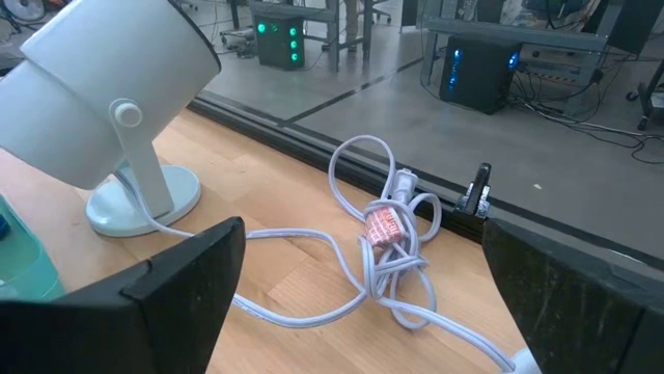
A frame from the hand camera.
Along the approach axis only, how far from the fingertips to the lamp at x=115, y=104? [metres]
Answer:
It's 0.149 metres.
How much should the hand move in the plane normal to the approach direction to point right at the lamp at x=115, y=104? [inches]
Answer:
Go 6.5 inches left and 1.1 inches up.
